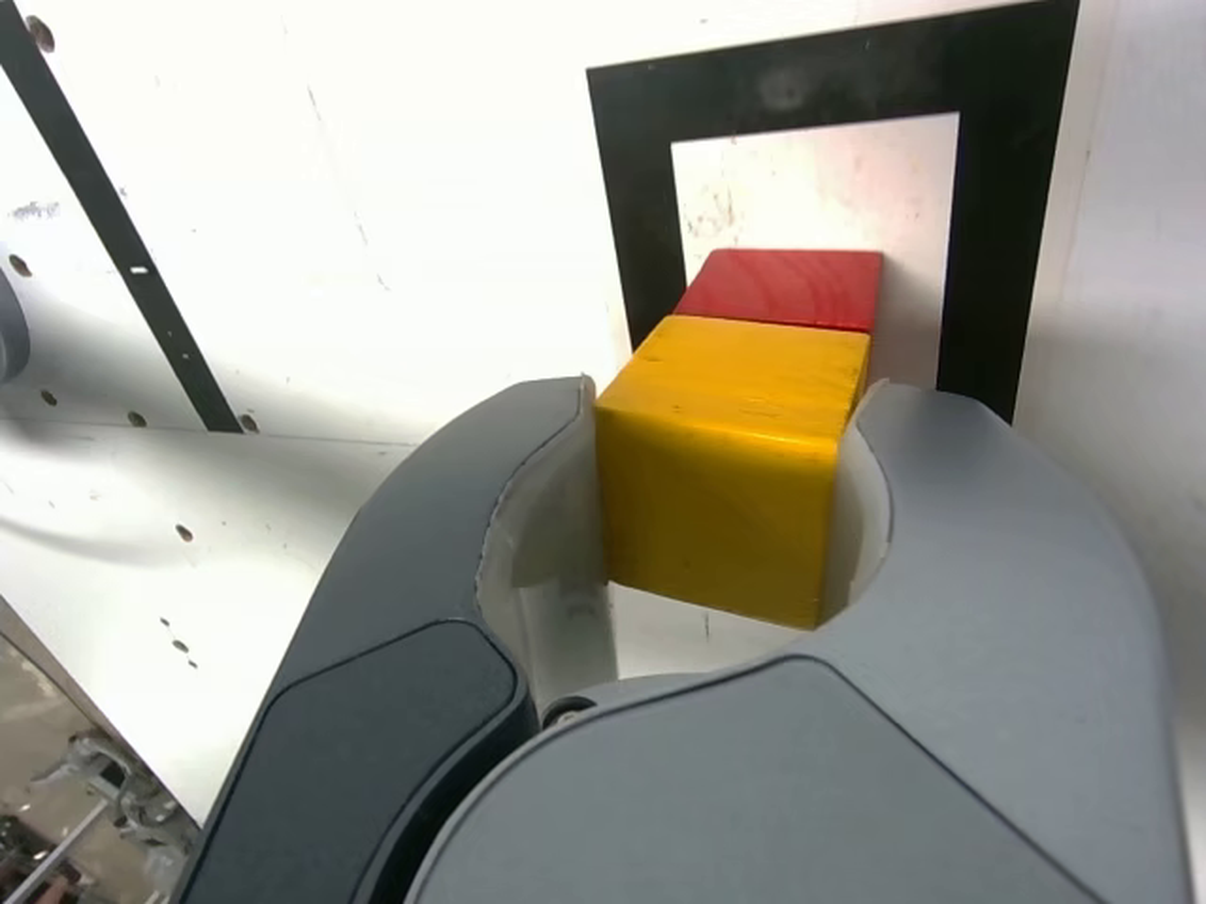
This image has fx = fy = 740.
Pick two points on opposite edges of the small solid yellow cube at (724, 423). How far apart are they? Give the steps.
True span ≈ 5.3 cm
Endpoints: (690, 602), (744, 323)
Span in the image = √((744 − 690)² + (602 − 323)²) = 284 px
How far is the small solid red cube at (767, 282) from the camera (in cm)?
15.9
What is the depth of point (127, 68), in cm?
21.1
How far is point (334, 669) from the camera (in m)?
0.073
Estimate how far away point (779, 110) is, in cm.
16.0
